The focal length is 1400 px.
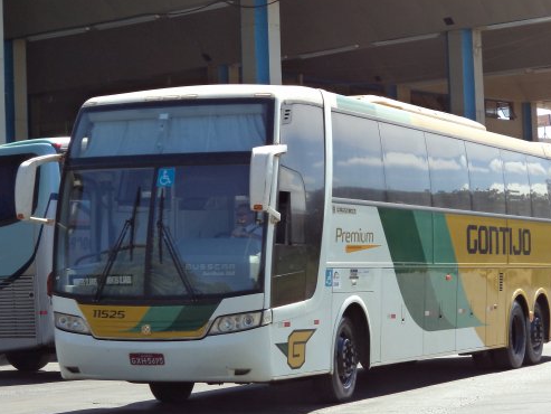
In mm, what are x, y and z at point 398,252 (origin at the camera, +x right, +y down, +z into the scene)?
(1374, 506, 15608)

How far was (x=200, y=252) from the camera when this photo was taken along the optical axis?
12.6 m

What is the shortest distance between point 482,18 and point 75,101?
56.2 feet

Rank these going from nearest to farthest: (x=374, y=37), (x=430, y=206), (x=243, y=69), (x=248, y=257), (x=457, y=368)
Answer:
(x=248, y=257), (x=430, y=206), (x=457, y=368), (x=243, y=69), (x=374, y=37)

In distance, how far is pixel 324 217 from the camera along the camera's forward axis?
539 inches

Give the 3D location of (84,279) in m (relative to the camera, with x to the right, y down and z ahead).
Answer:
(-1.79, 0.67, 13.07)

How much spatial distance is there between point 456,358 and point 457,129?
18.9 ft

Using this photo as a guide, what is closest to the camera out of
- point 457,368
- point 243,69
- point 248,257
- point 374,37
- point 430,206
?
point 248,257

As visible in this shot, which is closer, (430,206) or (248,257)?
(248,257)

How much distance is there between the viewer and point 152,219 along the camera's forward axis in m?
12.8

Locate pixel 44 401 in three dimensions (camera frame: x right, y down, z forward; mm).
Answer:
(-2603, 2182, 15735)

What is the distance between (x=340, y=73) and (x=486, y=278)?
31.9 metres

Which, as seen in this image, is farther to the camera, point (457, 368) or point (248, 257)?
point (457, 368)

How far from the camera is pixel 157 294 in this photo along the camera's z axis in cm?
1269

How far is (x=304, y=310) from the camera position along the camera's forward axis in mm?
13167

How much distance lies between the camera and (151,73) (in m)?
45.5

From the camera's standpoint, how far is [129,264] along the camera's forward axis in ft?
42.2

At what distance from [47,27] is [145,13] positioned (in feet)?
11.4

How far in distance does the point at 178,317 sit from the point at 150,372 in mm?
558

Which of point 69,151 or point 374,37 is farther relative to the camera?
point 374,37

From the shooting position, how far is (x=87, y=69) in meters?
45.5

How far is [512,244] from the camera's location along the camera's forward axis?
1960 cm

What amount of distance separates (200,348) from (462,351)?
5953 mm
